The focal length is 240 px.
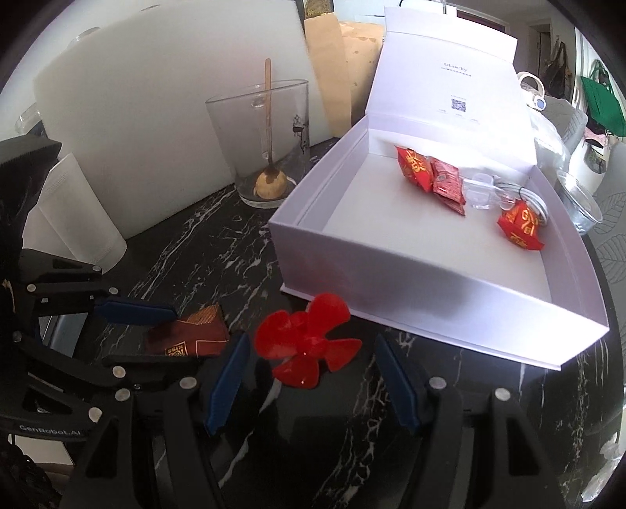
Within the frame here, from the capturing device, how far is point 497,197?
0.18 m

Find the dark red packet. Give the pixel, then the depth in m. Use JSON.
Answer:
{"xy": [192, 337], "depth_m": 0.133}

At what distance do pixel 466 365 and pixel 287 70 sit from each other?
351mm

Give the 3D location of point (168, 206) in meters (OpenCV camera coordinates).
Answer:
(-0.156, -0.071, 0.222)

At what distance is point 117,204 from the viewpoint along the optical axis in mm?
185

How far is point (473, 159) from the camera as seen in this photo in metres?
0.21

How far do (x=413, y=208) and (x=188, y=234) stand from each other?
0.21 m

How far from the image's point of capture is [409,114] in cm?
21.6

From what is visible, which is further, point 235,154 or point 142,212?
point 142,212

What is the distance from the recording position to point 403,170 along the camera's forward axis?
0.691 ft

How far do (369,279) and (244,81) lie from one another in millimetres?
252

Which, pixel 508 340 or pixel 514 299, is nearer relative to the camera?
pixel 514 299

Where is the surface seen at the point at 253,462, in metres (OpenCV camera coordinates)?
(-0.030, 0.099, 0.093)

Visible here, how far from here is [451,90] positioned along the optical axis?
0.649 ft

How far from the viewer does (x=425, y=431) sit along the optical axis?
55mm

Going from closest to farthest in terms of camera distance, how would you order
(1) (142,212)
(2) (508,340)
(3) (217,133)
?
(2) (508,340), (3) (217,133), (1) (142,212)

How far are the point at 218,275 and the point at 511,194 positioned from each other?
280 millimetres

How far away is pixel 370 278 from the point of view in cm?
11.3
